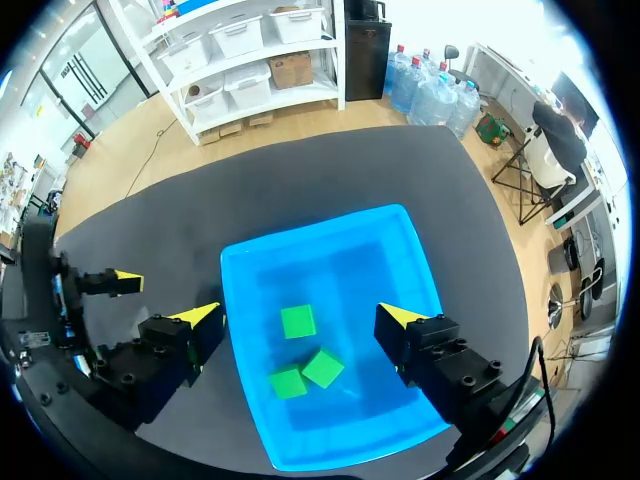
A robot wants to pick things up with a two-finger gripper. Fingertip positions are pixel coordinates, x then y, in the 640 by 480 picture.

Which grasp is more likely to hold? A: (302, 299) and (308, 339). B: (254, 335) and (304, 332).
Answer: A

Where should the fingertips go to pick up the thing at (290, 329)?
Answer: [[278, 324], [325, 315]]

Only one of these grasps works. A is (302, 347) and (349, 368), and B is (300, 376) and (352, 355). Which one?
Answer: A

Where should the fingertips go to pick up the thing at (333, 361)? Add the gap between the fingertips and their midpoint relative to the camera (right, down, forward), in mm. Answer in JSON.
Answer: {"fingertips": [[317, 340], [332, 383]], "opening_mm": 51, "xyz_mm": [18, 131, 185]}

